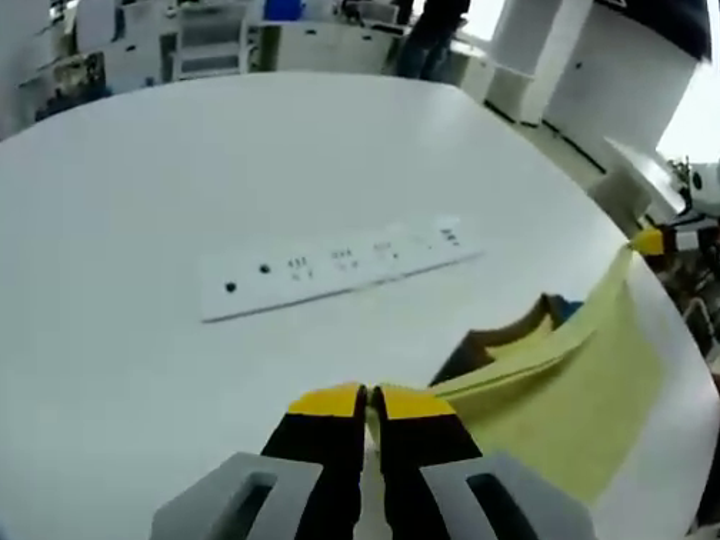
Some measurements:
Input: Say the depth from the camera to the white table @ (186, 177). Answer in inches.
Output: 11.7 inches
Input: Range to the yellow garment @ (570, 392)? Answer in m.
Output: 0.209 metres
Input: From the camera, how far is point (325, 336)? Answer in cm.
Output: 22.0 centimetres
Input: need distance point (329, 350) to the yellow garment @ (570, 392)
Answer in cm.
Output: 21.7 centimetres
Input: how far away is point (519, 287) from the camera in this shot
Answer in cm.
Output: 29.4 centimetres
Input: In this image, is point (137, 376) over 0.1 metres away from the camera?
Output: yes
